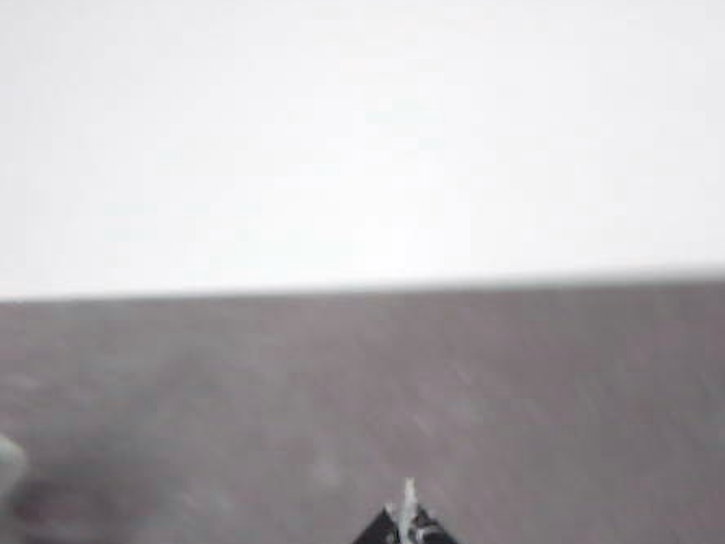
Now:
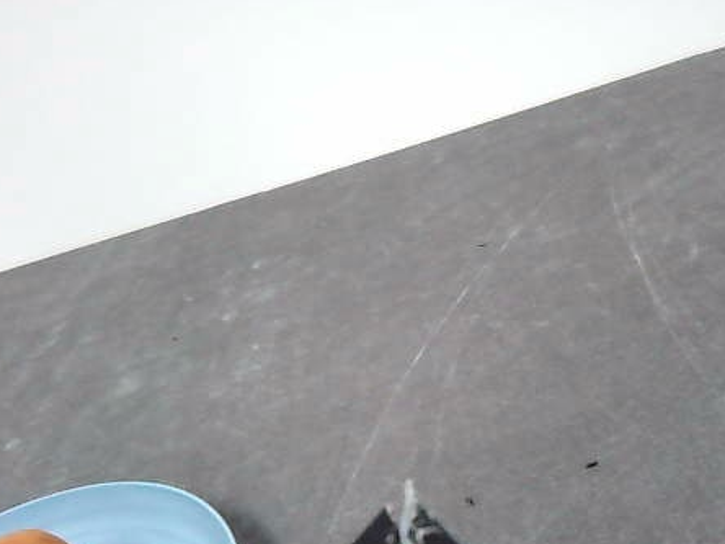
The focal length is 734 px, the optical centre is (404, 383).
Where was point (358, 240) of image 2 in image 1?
[570, 377]
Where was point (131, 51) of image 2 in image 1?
[404, 134]
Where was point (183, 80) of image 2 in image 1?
[443, 169]
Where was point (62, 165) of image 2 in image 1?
[314, 217]
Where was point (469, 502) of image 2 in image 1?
out of view
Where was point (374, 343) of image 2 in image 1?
[571, 516]
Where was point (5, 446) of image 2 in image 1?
[223, 502]
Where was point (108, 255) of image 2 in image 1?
[332, 307]
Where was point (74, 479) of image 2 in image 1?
out of view
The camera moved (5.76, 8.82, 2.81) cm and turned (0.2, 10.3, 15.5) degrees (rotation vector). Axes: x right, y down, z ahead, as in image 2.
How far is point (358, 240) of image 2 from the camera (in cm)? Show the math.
In image 1: (570, 377)
Lens distortion: small
Without the rotation = (570, 377) rotated by (-0.2, -10.3, -15.5) degrees = (430, 354)
Disparity in y = 354 − 240 = 114 px
Pixels from centre = 354 − 383 = -29 px
Depth = (focal length × move down − pixels from centre × move ahead) ÷ disparity = (734 × 8.82 − (-29) × 2.81) ÷ 114 = (6473.88 − (-81.49)) ÷ 114 = 6555.37 ÷ 114 = 57.5 cm
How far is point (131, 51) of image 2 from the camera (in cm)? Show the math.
In image 1: (404, 134)
Lens distortion: small
Without the rotation = (404, 134) rotated by (-0.2, -10.3, -15.5) degrees = (204, 158)
Disparity in y = 158 − 51 = 107 px
Pixels from centre = 158 − 383 = -225 px
Depth = (focal length × move down − pixels from centre × move ahead) ÷ disparity = (734 × 8.82 − (-225) × 2.81) ÷ 107 = (6473.88 − (-632.25)) ÷ 107 = 7106.13 ÷ 107 = 66.4 cm
